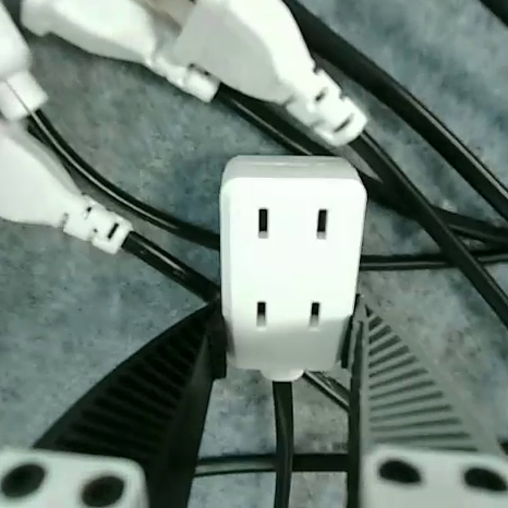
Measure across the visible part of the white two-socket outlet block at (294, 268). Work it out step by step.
Physical size ~ 2.9 cm
Endpoints: (221, 268), (358, 268)
Size in the image = 358 - 221 = 137 px
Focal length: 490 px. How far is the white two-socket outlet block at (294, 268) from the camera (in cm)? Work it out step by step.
Distance from the camera = focal length * physical size / size in the image = 490 * 2.9 / 137 = 10.4 cm
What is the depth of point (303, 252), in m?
0.103
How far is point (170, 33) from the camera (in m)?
0.095
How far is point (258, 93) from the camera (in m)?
0.095
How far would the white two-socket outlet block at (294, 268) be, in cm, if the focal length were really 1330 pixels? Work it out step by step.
Distance from the camera = focal length * physical size / size in the image = 1330 * 2.9 / 137 = 28.2 cm
